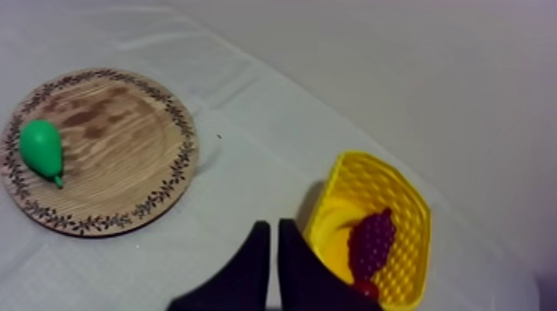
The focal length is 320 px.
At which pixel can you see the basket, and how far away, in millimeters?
[374, 178], 486 millimeters

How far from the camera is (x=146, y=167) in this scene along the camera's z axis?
16.20 inches

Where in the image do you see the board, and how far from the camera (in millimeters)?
[124,149], 414 millimeters

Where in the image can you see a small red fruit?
(362, 288)

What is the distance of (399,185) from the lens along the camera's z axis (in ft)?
1.562

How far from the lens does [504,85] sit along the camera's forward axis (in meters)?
0.505

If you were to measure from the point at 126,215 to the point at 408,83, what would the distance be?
1.757 feet

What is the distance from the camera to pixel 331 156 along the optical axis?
1.914ft

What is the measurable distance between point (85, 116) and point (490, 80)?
2.306ft

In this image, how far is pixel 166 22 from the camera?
0.628m

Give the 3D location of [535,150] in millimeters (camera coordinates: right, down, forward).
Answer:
(523, -13, 533)

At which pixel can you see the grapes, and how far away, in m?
(370,241), 0.446 m

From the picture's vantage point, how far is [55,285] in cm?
27.0

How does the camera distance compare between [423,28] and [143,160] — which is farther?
[423,28]

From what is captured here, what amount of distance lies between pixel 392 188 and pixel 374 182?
0.031 m

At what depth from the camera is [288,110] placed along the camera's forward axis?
0.612 metres

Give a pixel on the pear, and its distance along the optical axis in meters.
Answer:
[42, 149], 0.309 meters

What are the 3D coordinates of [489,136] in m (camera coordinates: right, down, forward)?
(0.414, -0.043, 0.565)

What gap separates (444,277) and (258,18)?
637mm

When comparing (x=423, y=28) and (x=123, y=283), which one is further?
(x=423, y=28)

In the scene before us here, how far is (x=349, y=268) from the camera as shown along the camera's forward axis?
1.474 feet

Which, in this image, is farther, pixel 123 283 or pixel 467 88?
pixel 467 88
